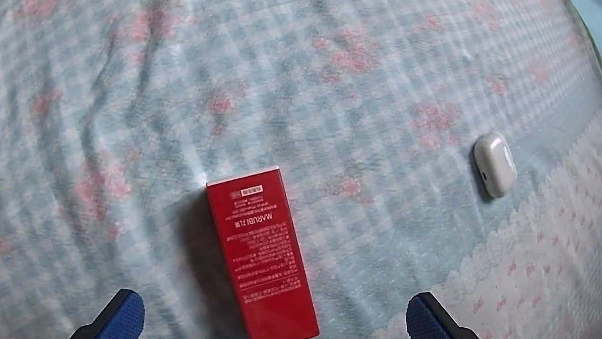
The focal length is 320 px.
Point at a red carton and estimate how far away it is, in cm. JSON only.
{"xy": [249, 206], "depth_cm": 16.9}
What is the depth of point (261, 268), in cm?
17.1
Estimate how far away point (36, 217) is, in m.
0.172
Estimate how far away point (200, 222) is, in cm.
19.7
